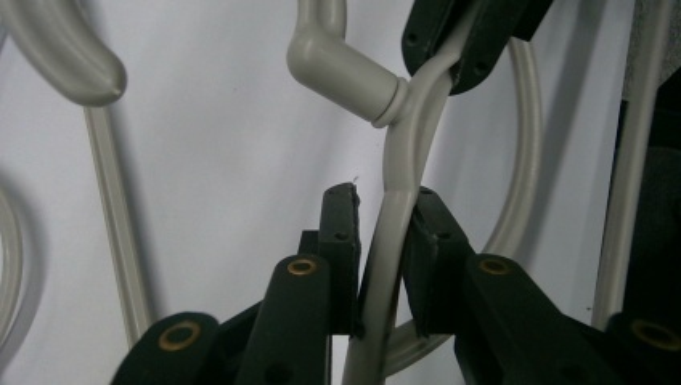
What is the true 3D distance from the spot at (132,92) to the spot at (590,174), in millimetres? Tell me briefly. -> Somewhere around 245 millimeters.
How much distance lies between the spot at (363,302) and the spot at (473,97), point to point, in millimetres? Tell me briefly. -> Straight line: 136 millimeters.
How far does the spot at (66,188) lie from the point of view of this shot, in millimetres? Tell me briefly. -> I'd estimate 189 millimeters.
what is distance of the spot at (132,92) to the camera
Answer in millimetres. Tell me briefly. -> 200 millimeters.
